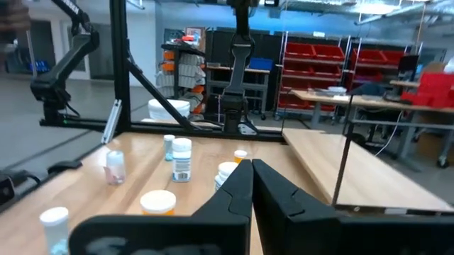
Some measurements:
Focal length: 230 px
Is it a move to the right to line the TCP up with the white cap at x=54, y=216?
no
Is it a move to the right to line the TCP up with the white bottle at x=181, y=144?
no
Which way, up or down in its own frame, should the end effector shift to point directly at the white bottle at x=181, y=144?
down
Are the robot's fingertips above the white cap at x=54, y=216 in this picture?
yes
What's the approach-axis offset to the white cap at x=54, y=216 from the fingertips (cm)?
11.6
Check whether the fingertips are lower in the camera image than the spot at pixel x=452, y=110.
yes
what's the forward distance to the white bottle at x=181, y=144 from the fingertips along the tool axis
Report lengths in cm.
32.7
